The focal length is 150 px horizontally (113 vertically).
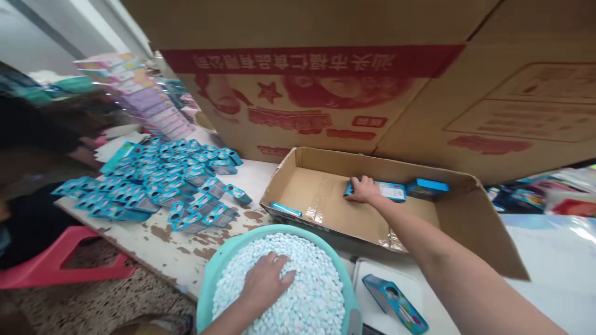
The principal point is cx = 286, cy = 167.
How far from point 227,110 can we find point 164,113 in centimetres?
52.4

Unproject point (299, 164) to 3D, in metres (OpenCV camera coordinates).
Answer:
(0.054, -0.014, 0.616)

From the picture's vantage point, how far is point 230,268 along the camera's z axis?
1.178 ft

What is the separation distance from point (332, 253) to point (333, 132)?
0.410m

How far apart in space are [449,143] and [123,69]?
1.061 m

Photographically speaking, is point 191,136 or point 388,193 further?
point 191,136

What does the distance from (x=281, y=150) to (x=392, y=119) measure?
35.4cm

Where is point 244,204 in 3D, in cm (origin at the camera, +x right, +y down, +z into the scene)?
(-16.2, 19.0, 55.5)

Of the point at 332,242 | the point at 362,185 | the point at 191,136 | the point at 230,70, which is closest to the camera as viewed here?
the point at 230,70

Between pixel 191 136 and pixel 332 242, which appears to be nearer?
pixel 332 242

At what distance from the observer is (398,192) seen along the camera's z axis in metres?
0.503

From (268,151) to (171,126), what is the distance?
0.585 meters

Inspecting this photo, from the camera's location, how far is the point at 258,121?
0.446 metres

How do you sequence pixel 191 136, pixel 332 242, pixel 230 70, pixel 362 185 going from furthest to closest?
1. pixel 191 136
2. pixel 362 185
3. pixel 332 242
4. pixel 230 70

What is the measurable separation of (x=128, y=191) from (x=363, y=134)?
813mm

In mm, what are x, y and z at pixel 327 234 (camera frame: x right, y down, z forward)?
(121, 268, 435)

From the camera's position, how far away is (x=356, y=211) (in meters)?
0.513

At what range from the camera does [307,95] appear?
0.333 m

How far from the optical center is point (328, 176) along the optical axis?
59.5 centimetres

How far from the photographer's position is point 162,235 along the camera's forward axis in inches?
19.32

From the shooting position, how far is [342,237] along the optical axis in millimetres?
429

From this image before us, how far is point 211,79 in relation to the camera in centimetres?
35.1
